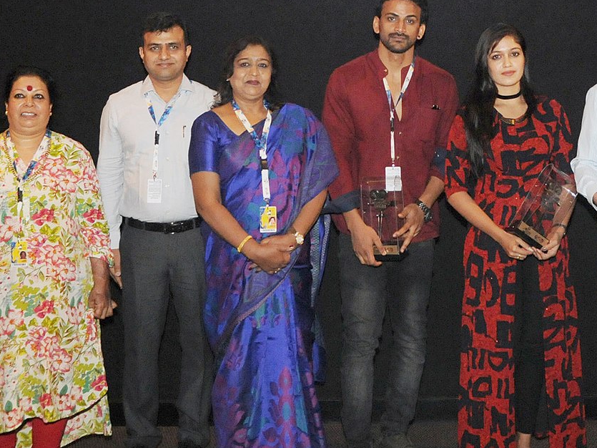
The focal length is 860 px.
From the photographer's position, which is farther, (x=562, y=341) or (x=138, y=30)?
(x=138, y=30)

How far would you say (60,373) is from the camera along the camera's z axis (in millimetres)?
3318

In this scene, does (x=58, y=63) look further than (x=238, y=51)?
Yes

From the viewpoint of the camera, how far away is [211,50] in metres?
4.15

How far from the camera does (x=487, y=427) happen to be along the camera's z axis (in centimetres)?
330

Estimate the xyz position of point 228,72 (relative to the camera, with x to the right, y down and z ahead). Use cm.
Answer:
(-26, -56, 322)

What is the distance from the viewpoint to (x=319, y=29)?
162 inches

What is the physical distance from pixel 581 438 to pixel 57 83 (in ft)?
9.25

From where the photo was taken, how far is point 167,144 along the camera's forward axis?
3554 mm

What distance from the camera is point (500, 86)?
329cm

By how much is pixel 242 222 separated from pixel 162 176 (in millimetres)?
586

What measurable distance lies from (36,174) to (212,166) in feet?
2.24

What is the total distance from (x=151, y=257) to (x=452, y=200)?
1241 millimetres

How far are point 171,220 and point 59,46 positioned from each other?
1221 mm

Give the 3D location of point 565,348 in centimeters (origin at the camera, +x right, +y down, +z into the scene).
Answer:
(102, 48, 327)

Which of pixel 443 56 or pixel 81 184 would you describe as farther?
pixel 443 56

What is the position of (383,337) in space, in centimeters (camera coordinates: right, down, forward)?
(43, 57, 432)

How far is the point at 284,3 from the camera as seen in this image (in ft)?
13.5

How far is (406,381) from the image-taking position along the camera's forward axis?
352 cm

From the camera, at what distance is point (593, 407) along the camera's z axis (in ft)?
14.0

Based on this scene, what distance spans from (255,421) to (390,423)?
750 millimetres
